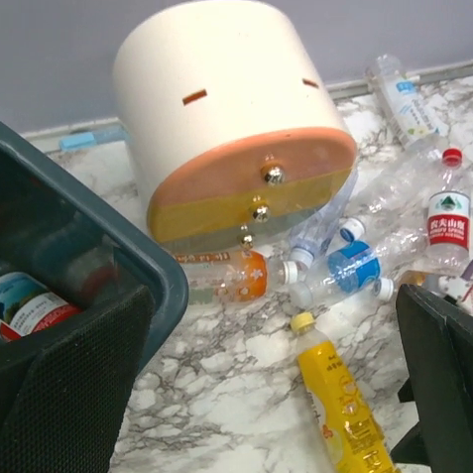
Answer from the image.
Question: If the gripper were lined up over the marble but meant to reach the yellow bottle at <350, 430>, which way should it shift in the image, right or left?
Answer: right

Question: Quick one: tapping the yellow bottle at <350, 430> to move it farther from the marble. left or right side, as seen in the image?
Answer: left

